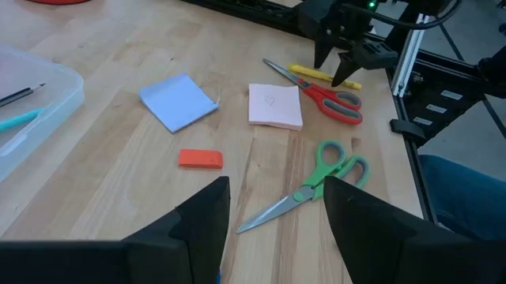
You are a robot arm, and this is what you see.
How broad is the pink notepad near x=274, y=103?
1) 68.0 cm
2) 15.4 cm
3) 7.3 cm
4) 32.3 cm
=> 3
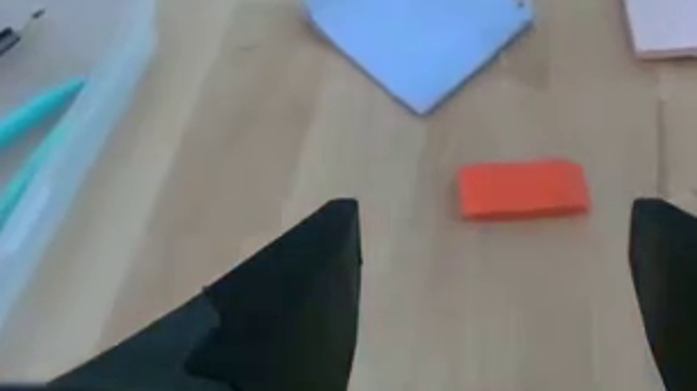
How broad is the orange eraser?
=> 2.1 cm.
